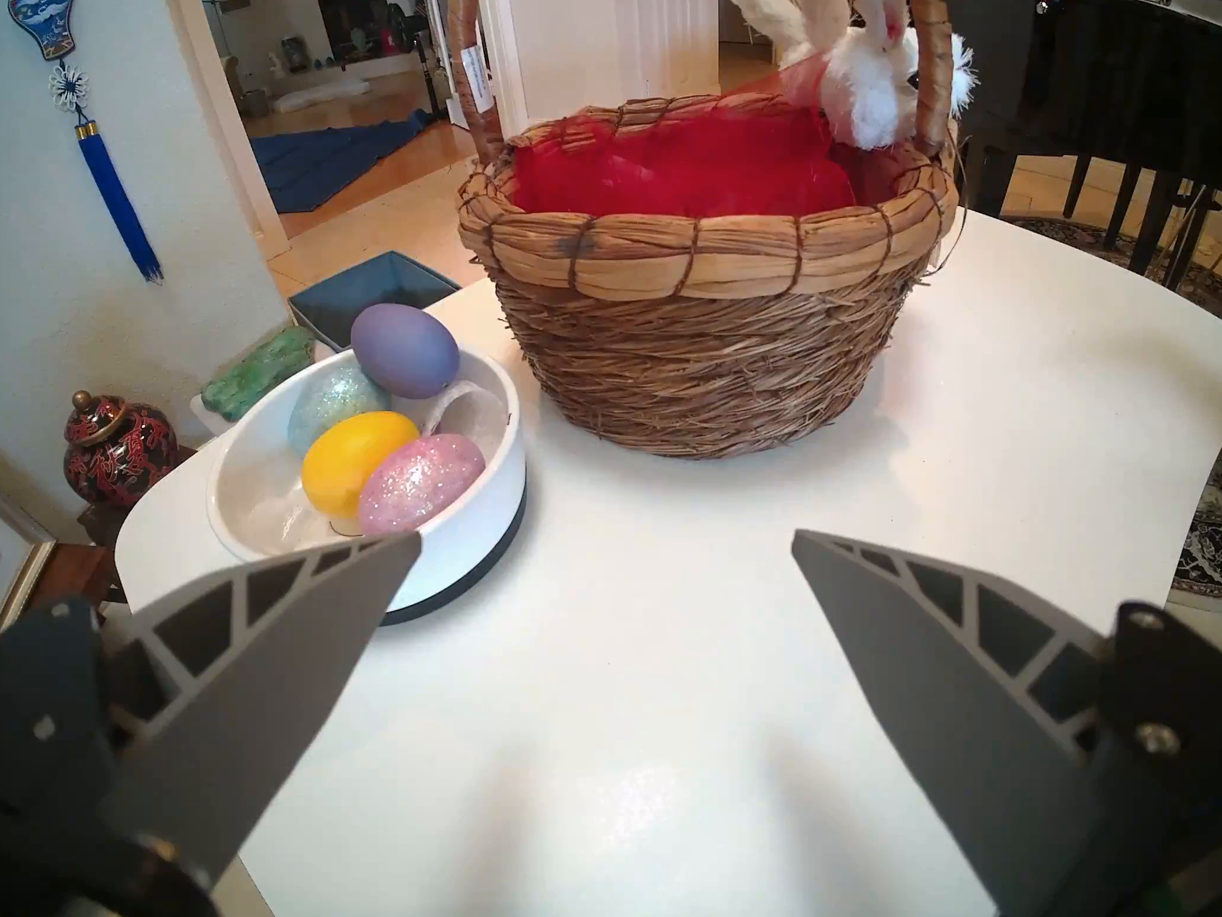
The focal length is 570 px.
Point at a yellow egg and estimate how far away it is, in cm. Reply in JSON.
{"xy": [356, 444], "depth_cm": 23.5}
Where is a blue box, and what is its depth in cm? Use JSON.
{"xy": [393, 278], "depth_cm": 160.1}
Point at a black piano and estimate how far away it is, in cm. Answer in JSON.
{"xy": [1100, 75], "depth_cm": 83.9}
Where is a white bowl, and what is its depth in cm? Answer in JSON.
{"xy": [261, 517], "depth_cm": 24.5}
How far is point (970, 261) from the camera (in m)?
0.406
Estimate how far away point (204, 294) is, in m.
1.189
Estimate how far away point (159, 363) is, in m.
1.145
